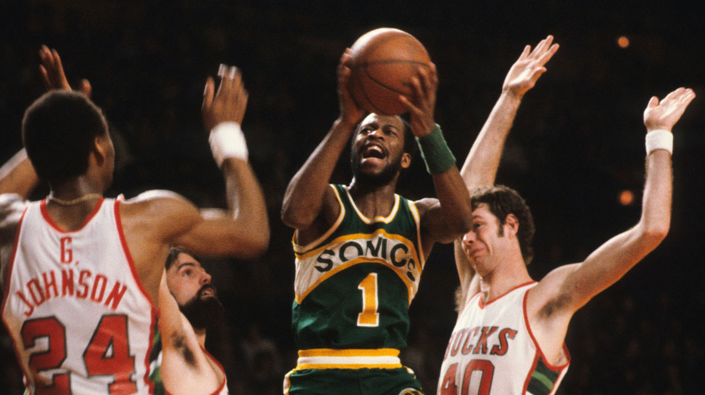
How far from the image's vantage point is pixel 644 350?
19.4 meters

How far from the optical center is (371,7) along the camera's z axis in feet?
80.8

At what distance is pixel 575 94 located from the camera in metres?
25.2

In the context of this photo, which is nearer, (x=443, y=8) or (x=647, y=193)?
(x=647, y=193)

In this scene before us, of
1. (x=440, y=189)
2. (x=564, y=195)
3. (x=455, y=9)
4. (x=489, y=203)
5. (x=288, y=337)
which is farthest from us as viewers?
(x=455, y=9)

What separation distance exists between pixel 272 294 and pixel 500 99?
8.30m

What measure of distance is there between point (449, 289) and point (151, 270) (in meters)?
14.4

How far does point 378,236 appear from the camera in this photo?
7727 millimetres

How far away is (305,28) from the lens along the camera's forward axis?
2343cm

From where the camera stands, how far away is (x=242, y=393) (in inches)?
605

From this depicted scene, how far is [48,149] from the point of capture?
5.23 m

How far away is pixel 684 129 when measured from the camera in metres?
25.3

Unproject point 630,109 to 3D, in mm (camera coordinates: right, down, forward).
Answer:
(4273, -1348, 25113)

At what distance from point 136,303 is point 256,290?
12502mm

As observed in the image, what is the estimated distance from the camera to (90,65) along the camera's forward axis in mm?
18534

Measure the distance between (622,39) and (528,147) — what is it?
17.0 feet

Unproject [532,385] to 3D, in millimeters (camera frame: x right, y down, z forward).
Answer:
(854, 891, 7750)

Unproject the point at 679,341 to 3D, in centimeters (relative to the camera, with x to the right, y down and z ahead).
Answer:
(397, 175, 1985)

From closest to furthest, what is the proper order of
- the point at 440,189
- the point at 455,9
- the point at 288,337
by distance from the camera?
the point at 440,189 → the point at 288,337 → the point at 455,9

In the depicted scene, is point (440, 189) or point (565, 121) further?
point (565, 121)

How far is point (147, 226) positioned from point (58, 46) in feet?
45.4

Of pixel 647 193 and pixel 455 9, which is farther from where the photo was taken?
pixel 455 9

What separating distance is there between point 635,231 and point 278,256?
10.6m
